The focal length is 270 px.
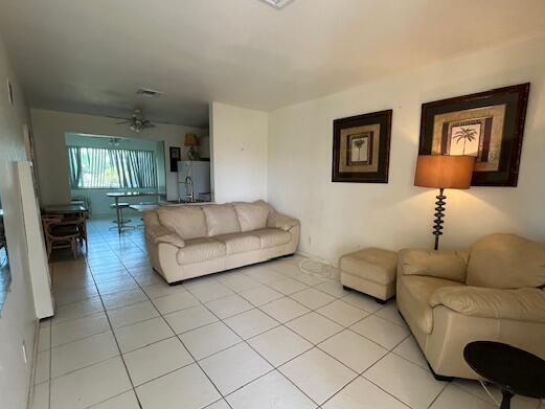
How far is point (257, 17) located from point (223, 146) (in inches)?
102

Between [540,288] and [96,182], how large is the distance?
1002 cm

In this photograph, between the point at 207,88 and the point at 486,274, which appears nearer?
the point at 486,274

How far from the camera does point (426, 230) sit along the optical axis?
2.88m

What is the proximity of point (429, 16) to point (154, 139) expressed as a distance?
231 inches

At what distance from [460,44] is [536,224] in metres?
1.63

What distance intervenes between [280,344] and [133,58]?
117 inches

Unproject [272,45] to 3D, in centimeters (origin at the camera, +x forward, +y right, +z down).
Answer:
(241, 0, -137)

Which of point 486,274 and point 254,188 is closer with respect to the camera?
point 486,274

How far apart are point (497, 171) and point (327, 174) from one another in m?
1.96

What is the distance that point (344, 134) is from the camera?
144 inches

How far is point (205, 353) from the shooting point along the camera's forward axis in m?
1.97

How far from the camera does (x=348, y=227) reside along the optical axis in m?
3.69

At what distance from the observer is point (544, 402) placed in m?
1.55

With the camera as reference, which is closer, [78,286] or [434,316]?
[434,316]

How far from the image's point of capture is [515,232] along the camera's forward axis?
2293 mm

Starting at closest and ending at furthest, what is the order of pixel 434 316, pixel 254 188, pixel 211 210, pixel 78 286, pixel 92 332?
pixel 434 316
pixel 92 332
pixel 78 286
pixel 211 210
pixel 254 188

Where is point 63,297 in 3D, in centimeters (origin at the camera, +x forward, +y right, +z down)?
(286, -223, 100)

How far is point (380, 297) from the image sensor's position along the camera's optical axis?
2.69m

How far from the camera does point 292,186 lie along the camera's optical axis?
4.54m

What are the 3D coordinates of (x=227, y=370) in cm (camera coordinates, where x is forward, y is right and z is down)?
(179, -31, 114)

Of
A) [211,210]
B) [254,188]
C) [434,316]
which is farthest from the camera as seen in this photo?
[254,188]

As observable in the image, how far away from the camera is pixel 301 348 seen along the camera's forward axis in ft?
6.63
